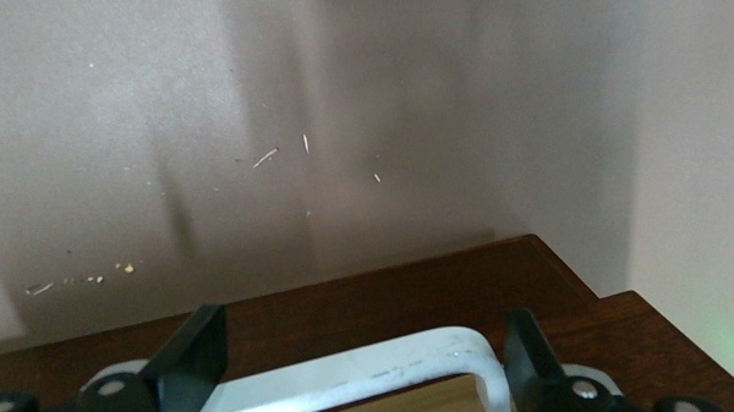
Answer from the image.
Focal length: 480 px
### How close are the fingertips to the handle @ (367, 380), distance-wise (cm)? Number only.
3.1

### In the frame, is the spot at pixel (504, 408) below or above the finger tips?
below

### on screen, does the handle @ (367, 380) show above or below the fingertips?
below

